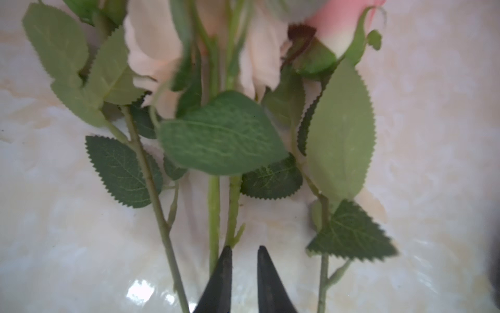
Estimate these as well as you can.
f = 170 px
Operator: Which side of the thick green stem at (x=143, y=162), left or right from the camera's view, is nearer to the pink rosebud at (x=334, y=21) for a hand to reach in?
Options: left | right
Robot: right
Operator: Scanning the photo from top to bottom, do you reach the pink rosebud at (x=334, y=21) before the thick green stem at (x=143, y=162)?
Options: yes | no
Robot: yes
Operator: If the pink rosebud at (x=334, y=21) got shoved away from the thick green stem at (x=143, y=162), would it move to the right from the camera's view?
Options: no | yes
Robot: yes
